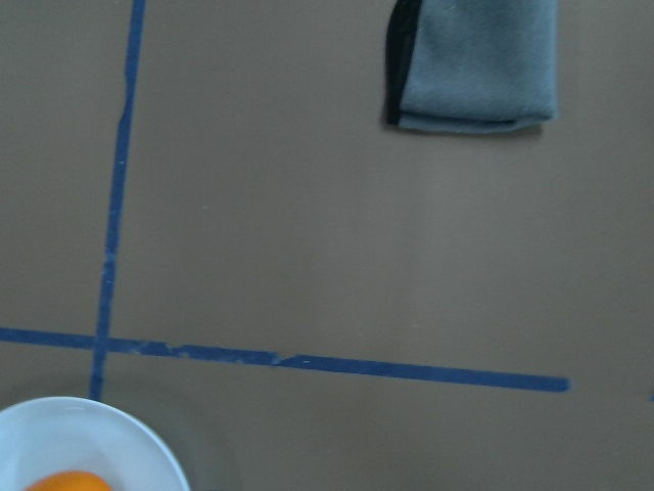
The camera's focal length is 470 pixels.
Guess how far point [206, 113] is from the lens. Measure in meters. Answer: 0.347 m
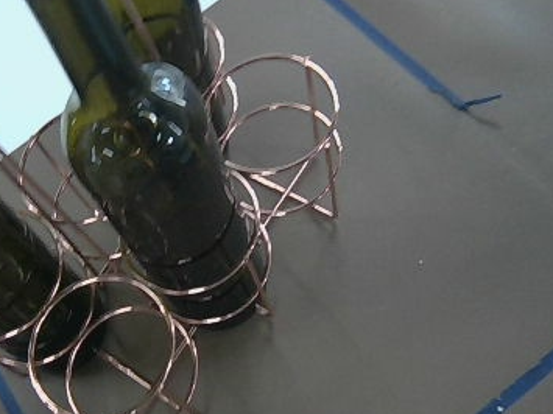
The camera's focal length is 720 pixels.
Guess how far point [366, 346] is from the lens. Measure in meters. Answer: 0.501 m
